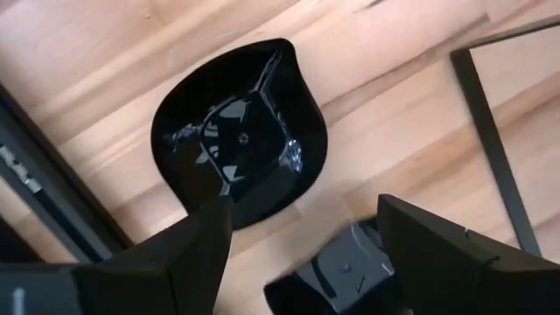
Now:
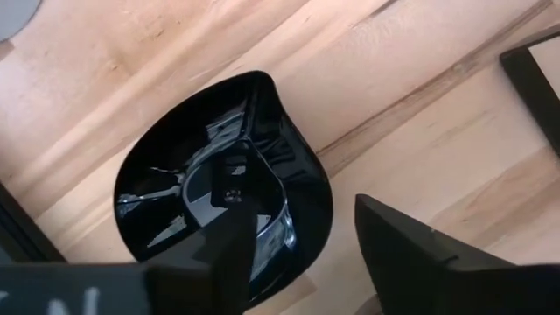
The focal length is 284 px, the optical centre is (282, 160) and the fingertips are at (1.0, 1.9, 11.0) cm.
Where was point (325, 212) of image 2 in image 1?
[323, 153]
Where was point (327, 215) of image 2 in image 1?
[324, 155]
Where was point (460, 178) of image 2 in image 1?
[413, 139]
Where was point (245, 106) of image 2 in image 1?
[269, 66]
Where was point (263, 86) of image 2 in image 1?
[285, 51]
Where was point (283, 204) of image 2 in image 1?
[285, 146]
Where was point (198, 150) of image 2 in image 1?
[221, 98]
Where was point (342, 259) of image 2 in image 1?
[323, 194]
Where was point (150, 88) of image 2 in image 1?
[181, 39]
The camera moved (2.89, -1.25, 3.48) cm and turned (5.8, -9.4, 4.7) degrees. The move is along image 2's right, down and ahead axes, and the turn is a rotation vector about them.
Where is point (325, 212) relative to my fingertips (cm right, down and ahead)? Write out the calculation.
Match in image 1: (323, 153)
Lens distortion: small
Without the rotation = (323, 153) rotated by (-5.8, 9.4, -4.7) degrees = (373, 177)
Shift in x = 373 - 325 = 48 px
Pixels from centre = 373 - 282 = 91 px
Depth = (focal length · move right - pixels from centre · move ahead) / shift = (284 · 2.89 - 91 · 3.48) / 48 = (820.76 - 316.68) / 48 = 504.08 / 48 = 10.5 cm
Right of the camera = (x - centre x) · depth / focal length = (325 - 282) · 10.5 / 284 = 1.6 cm
Down from the camera = (y - centre y) · depth / focal length = (212 - 160) · 10.5 / 284 = 1.9 cm
From the fingertips = (right, down, depth) - fingertips = (1.6, 1.9, 10.5) - (1.0, 1.9, 11.0) = (0.6, 0.0, -0.5) cm
Between the fingers? yes
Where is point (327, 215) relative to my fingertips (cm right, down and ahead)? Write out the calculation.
Match in image 1: (324, 155)
Lens distortion: small
Without the rotation = (324, 155) rotated by (-5.8, 9.4, -4.7) degrees = (374, 179)
Shift in x = 374 - 327 = 47 px
Pixels from centre = 374 - 282 = 92 px
Depth = (focal length · move right - pixels from centre · move ahead) / shift = (284 · 2.89 - 92 · 3.48) / 47 = (820.76 - 320.16) / 47 = 500.6 / 47 = 10.7 cm
Right of the camera = (x - centre x) · depth / focal length = (327 - 282) · 10.7 / 284 = 1.7 cm
Down from the camera = (y - centre y) · depth / focal length = (215 - 160) · 10.7 / 284 = 2.1 cm
From the fingertips = (right, down, depth) - fingertips = (1.7, 2.1, 10.7) - (1.0, 1.9, 11.0) = (0.7, 0.2, -0.3) cm
Between the fingers? yes
